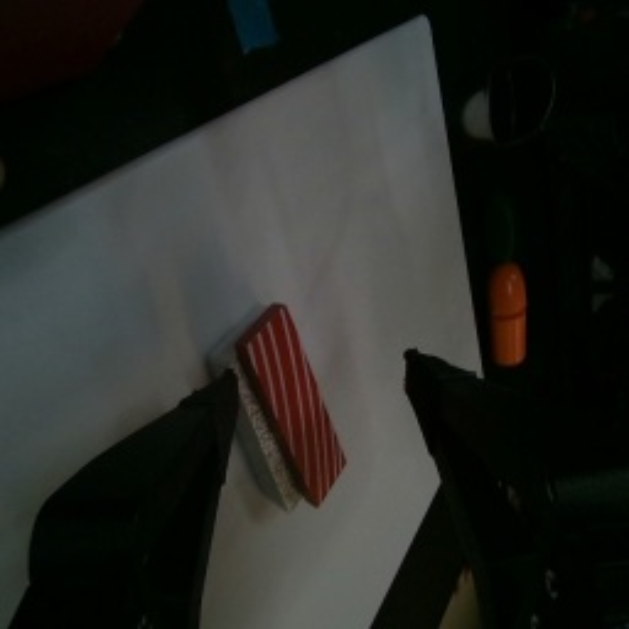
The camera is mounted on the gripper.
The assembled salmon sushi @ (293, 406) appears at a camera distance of 19cm.
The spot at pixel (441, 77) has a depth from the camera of 31cm.
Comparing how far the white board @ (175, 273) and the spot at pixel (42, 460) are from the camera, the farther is the white board @ (175, 273).
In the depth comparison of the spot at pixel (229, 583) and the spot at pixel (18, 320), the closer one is the spot at pixel (18, 320).
